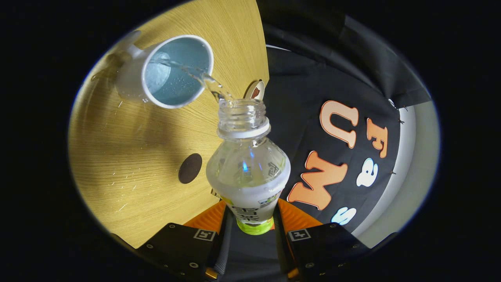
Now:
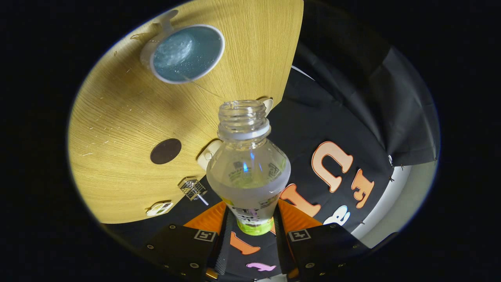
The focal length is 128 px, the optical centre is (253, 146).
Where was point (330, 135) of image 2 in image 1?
[328, 95]
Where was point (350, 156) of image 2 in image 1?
[354, 109]
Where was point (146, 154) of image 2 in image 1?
[175, 179]
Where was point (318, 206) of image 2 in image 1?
[345, 165]
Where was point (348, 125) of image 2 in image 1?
[340, 82]
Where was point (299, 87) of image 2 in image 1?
[279, 61]
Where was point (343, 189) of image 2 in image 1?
[360, 142]
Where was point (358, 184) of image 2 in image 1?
[373, 133]
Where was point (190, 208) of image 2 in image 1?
hidden
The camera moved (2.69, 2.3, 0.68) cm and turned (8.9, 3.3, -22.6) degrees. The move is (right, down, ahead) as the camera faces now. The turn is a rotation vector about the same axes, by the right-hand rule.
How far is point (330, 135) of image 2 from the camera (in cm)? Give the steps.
In image 1: (328, 95)
Lens distortion: too large to triangulate
Depth by eye ≈ 75.6 cm
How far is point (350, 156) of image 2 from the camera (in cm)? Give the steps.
In image 1: (354, 109)
Lens distortion: too large to triangulate
Depth by eye ≈ 72.0 cm
